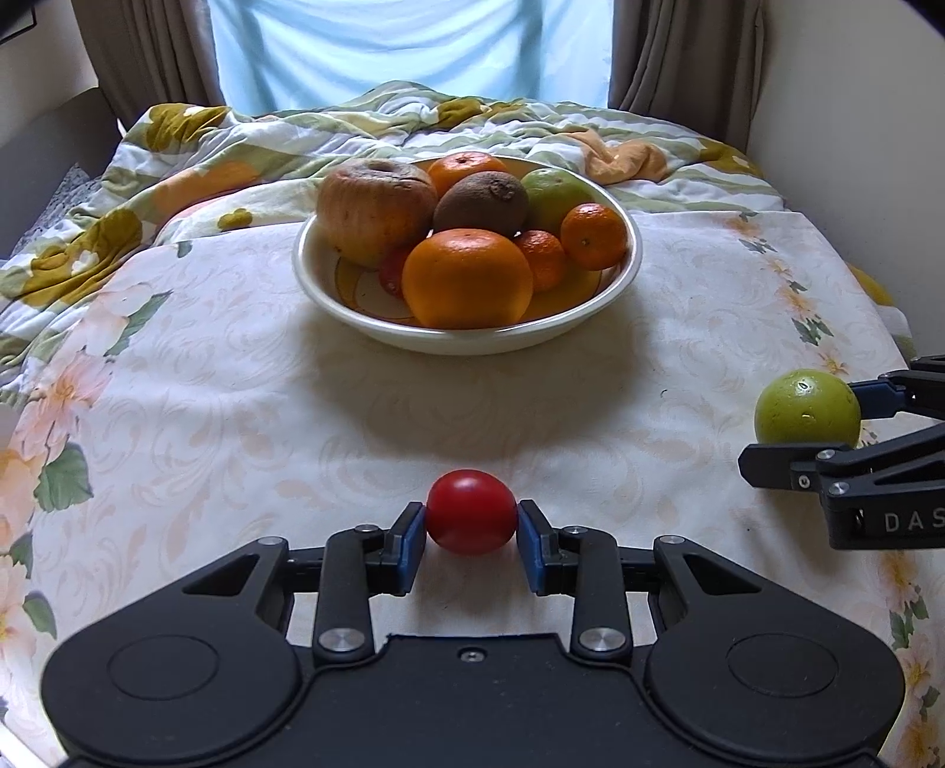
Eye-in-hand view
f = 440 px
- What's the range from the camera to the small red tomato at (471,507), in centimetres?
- 13.6 centimetres
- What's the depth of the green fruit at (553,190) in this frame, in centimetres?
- 22.2 centimetres
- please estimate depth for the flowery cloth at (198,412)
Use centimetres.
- 19.8 centimetres
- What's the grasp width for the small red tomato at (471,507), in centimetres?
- 2.9 centimetres
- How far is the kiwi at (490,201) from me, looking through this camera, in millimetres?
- 199 millimetres
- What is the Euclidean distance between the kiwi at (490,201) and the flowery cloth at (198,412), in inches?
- 7.2 inches
